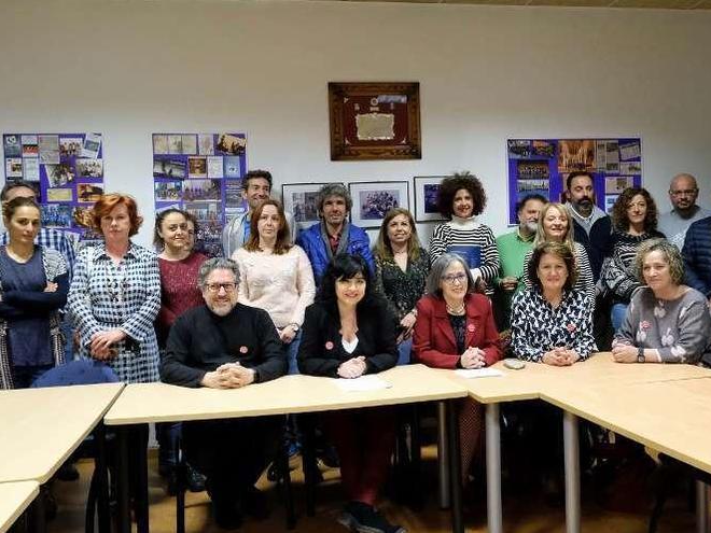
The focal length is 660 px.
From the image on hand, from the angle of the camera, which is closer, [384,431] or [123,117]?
[384,431]

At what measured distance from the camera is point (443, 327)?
3246 mm

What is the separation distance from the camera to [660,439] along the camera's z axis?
193 cm

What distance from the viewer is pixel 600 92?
5.08m

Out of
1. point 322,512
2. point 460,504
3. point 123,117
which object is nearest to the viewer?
point 460,504

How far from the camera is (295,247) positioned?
383 centimetres

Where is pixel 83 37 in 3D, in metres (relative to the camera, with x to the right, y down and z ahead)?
(-1.83, -1.55, 4.49)

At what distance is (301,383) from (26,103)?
117 inches

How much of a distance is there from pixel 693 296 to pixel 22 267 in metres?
3.23

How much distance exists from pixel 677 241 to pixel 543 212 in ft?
4.06

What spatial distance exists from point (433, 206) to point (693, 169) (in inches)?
85.3

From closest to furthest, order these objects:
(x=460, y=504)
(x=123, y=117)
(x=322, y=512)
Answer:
(x=460, y=504) → (x=322, y=512) → (x=123, y=117)

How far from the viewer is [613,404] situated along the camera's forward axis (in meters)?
2.35

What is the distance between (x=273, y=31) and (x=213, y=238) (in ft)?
4.99

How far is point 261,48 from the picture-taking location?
467 cm

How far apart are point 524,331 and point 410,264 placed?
84 cm

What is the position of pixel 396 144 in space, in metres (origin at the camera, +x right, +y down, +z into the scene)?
(0.30, -0.89, 4.81)

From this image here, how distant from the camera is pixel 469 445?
3062 millimetres

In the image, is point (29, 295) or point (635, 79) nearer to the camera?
point (29, 295)

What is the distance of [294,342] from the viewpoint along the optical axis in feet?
11.9

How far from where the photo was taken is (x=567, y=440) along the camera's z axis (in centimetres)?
247

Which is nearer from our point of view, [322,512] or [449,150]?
[322,512]

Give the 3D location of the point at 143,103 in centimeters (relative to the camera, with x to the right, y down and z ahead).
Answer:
(-145, -112, 456)
